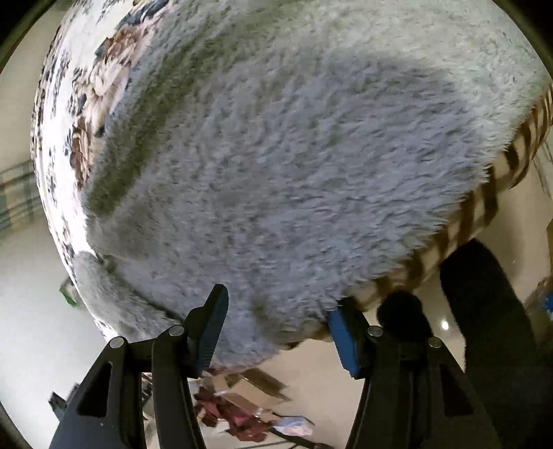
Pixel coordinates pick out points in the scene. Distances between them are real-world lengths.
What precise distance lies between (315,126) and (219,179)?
56 mm

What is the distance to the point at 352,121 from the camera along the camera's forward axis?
0.078 m

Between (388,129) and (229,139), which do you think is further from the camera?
(229,139)

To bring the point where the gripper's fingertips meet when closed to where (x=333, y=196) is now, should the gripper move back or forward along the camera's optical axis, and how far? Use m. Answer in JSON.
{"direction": "back", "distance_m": 0.038}

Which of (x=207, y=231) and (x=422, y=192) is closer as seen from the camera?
(x=422, y=192)

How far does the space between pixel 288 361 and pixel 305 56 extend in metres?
1.060

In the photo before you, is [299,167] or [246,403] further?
[246,403]

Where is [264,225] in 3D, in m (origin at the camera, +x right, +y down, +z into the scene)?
(-0.003, -0.004, 0.109)

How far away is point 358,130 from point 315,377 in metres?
1.107

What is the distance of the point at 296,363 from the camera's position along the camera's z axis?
34.15 inches

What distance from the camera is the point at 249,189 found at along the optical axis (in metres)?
0.106

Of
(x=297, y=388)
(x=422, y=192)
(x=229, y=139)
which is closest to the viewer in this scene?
(x=422, y=192)

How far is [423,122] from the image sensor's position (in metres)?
0.064

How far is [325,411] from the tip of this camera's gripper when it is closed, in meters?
1.373

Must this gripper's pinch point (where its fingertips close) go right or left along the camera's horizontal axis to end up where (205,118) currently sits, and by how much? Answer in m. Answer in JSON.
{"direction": "left", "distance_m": 0.037}

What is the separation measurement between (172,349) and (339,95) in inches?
4.67

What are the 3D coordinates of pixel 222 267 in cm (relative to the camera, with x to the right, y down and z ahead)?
(-3.0, 2.2, 12.9)

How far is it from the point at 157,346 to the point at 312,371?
40.77 inches

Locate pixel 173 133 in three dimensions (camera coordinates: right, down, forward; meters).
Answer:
(-0.061, -0.062, 0.115)

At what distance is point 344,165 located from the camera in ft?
0.282

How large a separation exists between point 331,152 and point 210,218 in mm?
75

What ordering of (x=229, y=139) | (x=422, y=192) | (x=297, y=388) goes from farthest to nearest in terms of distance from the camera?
1. (x=297, y=388)
2. (x=229, y=139)
3. (x=422, y=192)

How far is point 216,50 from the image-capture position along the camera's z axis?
0.281 ft

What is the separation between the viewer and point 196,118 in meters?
0.105

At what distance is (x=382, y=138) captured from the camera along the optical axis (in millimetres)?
75

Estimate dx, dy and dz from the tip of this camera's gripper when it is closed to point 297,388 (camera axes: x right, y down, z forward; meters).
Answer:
(0.144, 0.806, 0.806)

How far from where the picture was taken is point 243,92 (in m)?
0.089
